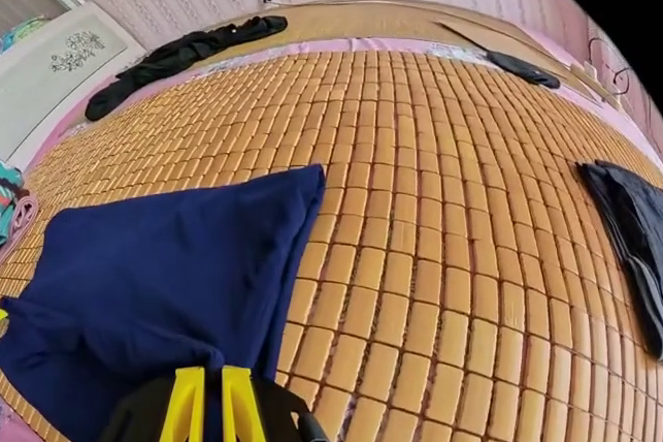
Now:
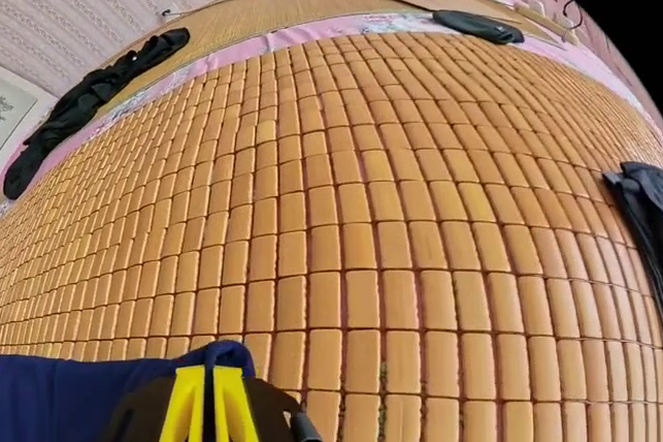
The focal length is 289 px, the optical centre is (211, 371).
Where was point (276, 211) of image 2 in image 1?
[335, 135]
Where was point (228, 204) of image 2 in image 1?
[302, 129]
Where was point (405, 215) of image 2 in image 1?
[418, 148]
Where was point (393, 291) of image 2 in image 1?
[403, 178]
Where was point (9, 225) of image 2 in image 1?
[89, 137]
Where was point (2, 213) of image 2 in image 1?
[79, 130]
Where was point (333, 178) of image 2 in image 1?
[376, 125]
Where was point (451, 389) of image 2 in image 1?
[437, 226]
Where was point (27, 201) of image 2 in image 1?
[112, 120]
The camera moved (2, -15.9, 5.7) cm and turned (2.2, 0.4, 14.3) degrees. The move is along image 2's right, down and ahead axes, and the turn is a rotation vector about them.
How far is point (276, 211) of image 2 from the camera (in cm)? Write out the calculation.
In image 1: (335, 135)
Lens distortion: too large to triangulate
Depth by eye: about 19.9 cm
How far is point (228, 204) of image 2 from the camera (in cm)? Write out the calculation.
In image 1: (302, 129)
Lens distortion: too large to triangulate
Depth by eye: about 22.6 cm
